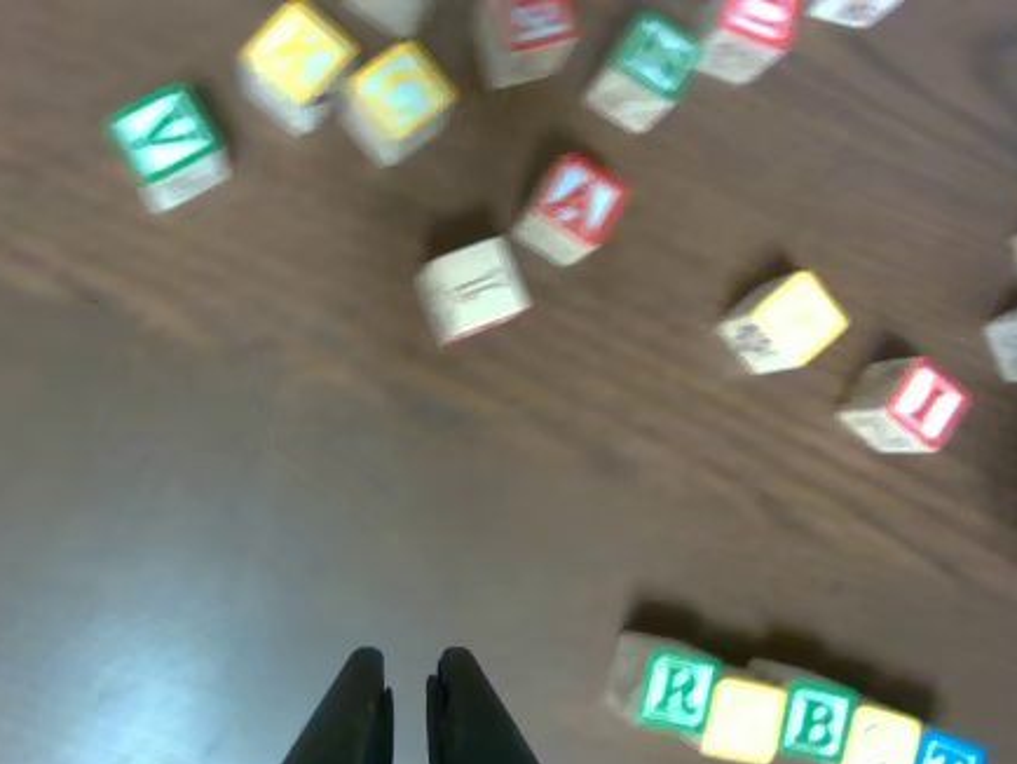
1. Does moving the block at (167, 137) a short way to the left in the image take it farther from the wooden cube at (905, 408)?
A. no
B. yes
B. yes
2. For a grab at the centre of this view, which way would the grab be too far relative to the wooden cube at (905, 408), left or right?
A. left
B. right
A. left
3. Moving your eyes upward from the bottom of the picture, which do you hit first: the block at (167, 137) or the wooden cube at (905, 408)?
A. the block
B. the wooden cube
B. the wooden cube
